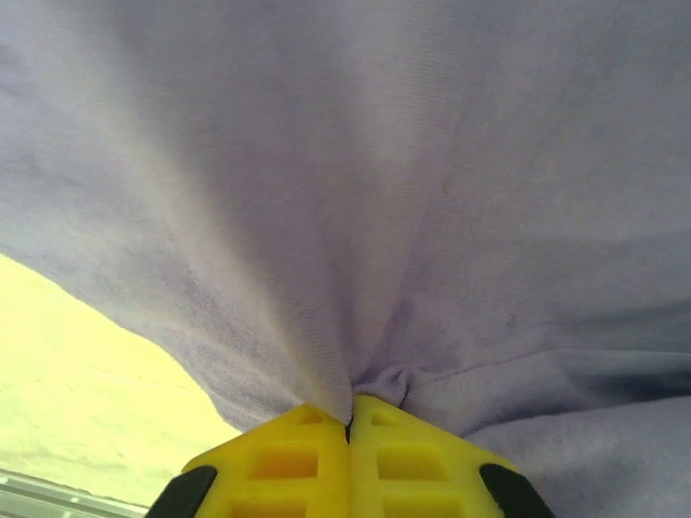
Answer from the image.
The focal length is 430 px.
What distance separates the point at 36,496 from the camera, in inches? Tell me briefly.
Seen from the camera, the point at 36,496 lies at a depth of 9.1 inches.
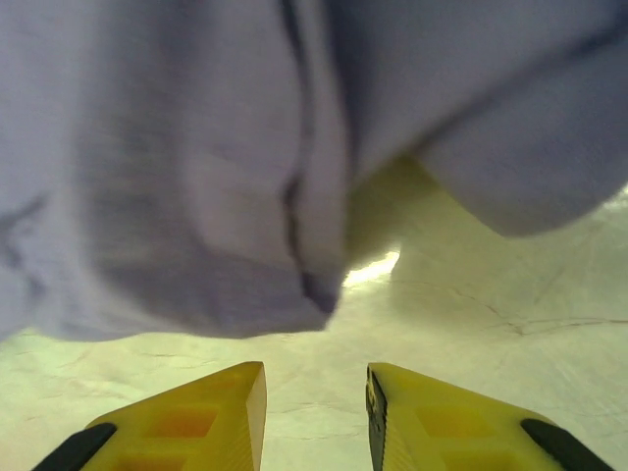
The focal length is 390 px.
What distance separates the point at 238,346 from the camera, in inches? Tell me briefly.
Seen from the camera, the point at 238,346 lies at a depth of 5.1 inches.
